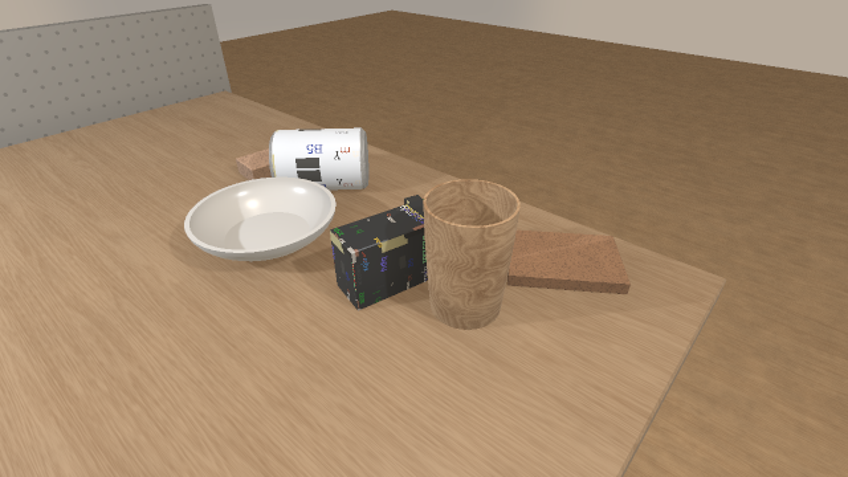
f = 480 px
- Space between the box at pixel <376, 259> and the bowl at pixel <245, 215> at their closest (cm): 3.9
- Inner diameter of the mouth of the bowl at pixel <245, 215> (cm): 13.9
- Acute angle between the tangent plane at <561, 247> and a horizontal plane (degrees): 0
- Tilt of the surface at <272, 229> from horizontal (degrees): 0
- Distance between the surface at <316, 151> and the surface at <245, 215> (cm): 10.6
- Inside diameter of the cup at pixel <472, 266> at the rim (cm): 6.9
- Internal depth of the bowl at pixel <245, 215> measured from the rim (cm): 2.8
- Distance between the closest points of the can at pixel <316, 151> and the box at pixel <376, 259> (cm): 13.0
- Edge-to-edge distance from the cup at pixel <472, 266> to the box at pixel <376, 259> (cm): 1.0
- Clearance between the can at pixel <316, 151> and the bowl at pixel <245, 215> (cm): 0.7
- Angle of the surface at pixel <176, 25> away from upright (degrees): 0
